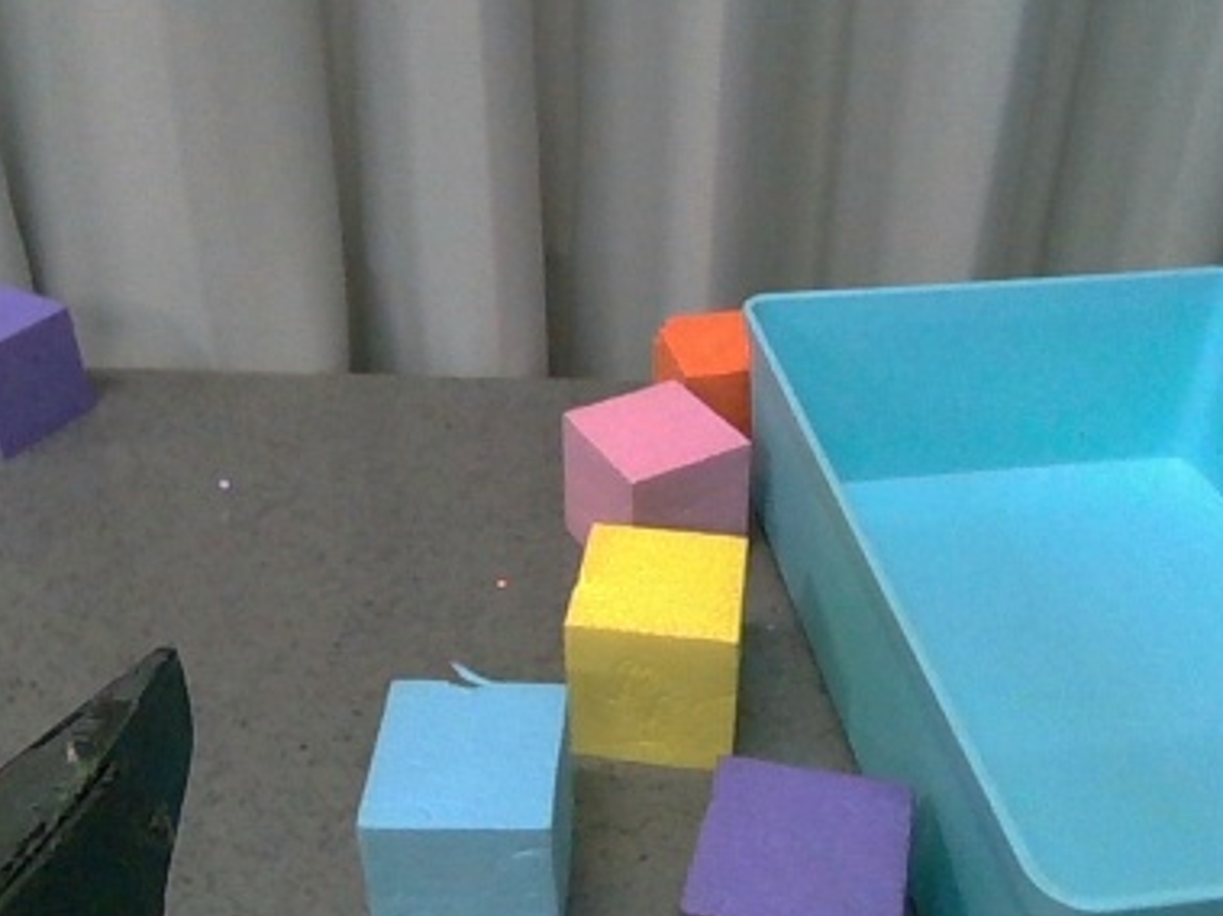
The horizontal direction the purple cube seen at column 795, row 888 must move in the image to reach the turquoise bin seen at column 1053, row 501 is right.
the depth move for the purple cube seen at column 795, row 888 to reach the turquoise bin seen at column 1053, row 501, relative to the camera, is farther
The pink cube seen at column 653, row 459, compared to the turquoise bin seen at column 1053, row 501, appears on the left side in the image.
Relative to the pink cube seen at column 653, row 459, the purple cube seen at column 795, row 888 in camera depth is closer.
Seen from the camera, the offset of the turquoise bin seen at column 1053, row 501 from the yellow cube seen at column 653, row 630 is 19 centimetres right, 3 centimetres up and 16 centimetres forward.
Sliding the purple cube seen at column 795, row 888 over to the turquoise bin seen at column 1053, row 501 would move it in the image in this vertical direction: up.
